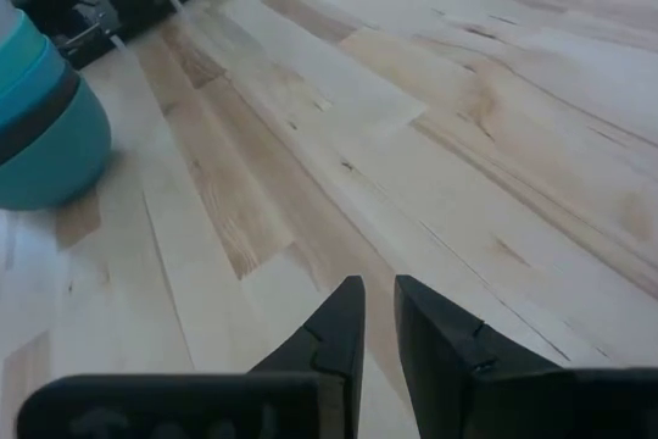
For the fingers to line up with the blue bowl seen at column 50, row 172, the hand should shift 10 inches to the left.
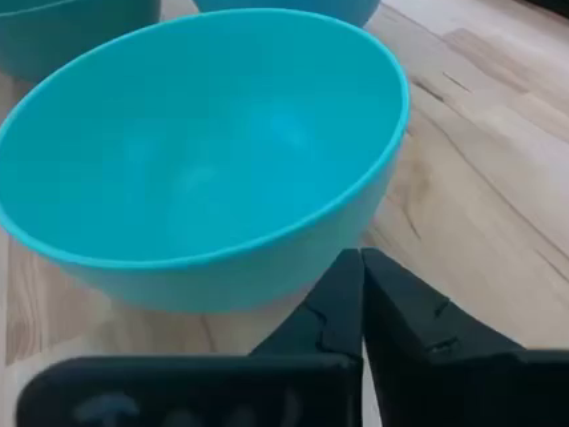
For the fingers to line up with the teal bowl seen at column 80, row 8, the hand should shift 6 inches to the left.
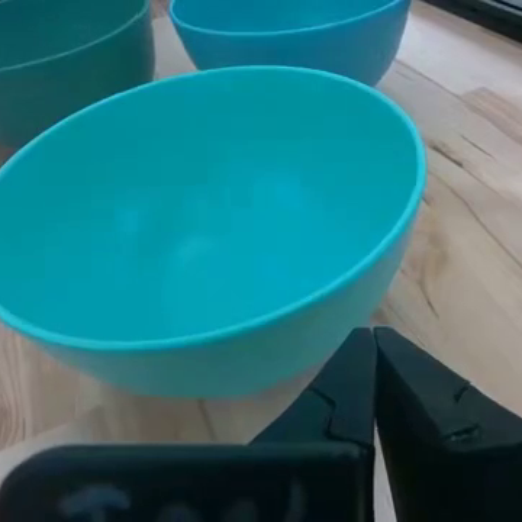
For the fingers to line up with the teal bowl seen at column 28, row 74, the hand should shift 7 inches to the left.
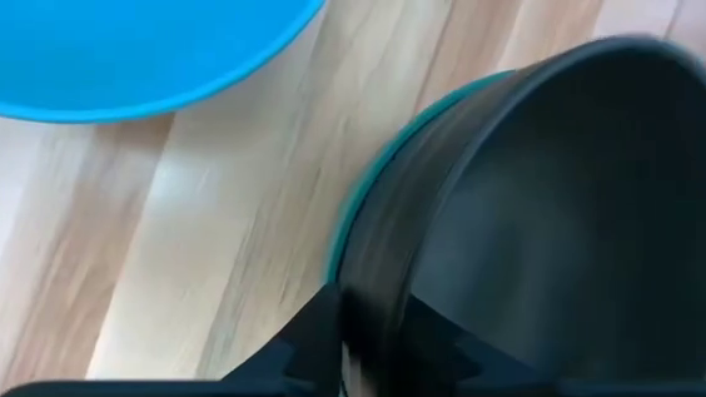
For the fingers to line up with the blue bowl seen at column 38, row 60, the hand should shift 4 inches to the left.
